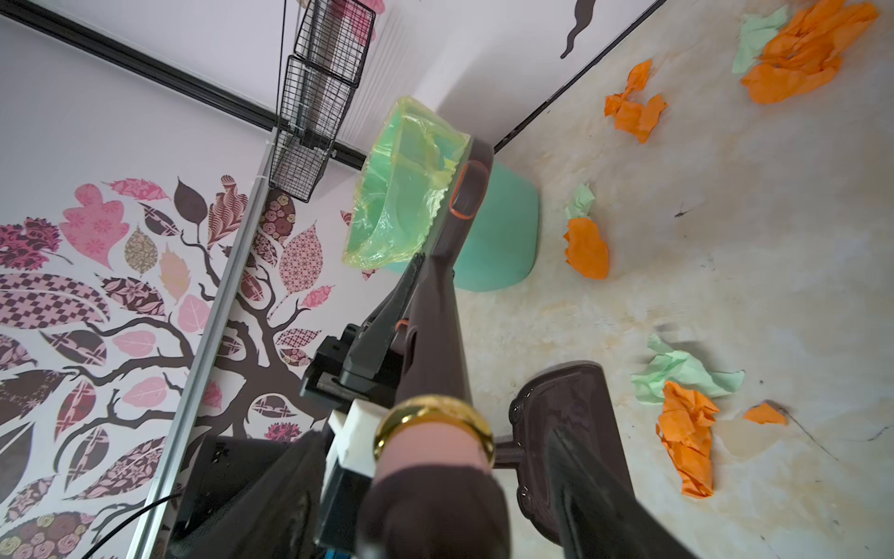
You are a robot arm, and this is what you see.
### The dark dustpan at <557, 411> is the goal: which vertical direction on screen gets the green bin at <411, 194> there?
down

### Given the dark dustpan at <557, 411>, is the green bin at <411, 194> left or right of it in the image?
left

